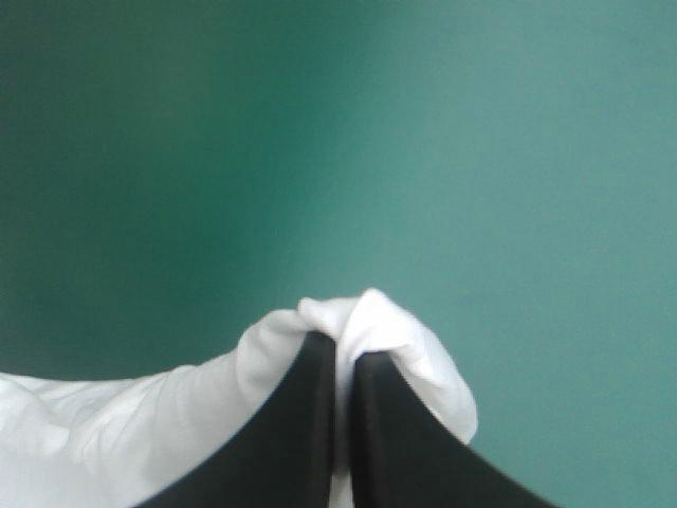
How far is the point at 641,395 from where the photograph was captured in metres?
0.271

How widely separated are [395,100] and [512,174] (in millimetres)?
83

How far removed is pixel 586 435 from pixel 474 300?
0.280ft

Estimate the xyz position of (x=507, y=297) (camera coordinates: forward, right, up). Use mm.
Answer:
(288, 93, -38)

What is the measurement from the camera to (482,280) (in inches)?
11.44

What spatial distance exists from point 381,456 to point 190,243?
0.817 ft

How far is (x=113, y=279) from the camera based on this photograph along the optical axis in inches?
11.71

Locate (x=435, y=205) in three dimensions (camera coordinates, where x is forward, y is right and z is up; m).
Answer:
(0.303, 0.057, 0.014)

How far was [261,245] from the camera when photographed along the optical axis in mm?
301

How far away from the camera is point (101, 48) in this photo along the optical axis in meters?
0.341

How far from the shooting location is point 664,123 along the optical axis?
30.9cm

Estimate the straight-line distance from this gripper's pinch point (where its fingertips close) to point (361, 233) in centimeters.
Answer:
18.1

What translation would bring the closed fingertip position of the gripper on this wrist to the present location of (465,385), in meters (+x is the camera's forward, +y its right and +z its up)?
(0.139, 0.063, -0.046)

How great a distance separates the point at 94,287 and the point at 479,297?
0.706 ft

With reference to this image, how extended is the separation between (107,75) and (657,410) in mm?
369

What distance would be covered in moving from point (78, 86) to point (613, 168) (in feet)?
1.077

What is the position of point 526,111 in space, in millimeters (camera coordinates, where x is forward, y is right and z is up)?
(315, 113, 71)

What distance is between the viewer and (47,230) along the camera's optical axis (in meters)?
0.307

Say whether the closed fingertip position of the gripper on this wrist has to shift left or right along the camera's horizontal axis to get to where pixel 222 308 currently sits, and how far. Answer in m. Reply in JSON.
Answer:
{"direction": "left", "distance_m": 0.065}

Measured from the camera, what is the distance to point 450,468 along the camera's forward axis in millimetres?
68

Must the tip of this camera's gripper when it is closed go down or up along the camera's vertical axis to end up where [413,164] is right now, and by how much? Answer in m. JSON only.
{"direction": "up", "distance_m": 0.071}

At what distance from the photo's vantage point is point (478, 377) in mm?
277
